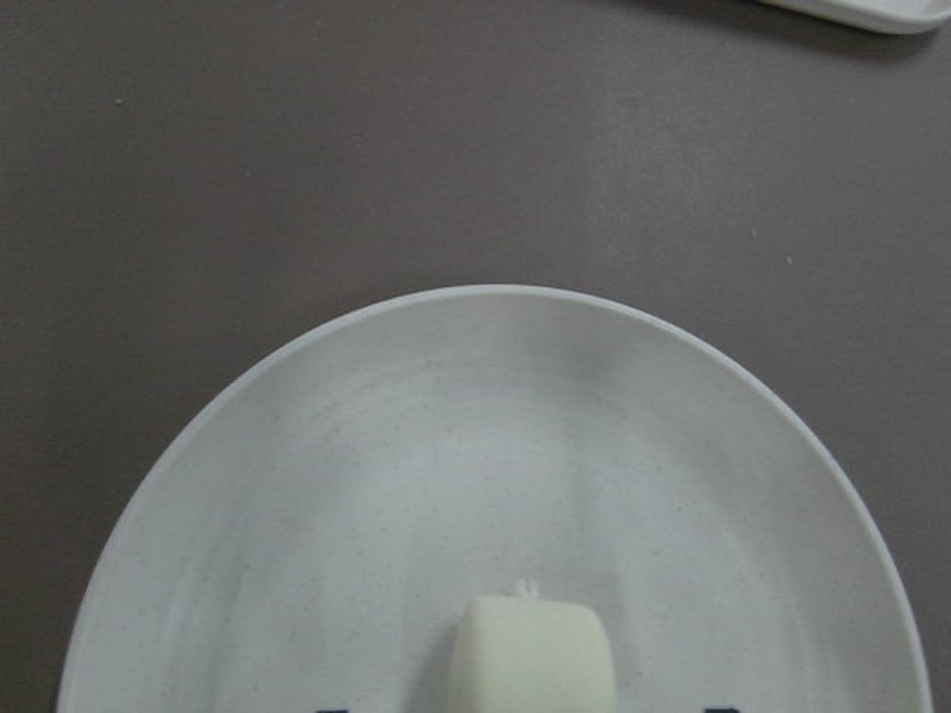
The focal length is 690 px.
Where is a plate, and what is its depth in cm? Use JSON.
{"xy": [448, 446], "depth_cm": 19.1}
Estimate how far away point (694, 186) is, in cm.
23.3
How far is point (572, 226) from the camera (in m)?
0.223
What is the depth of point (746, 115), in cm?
24.5
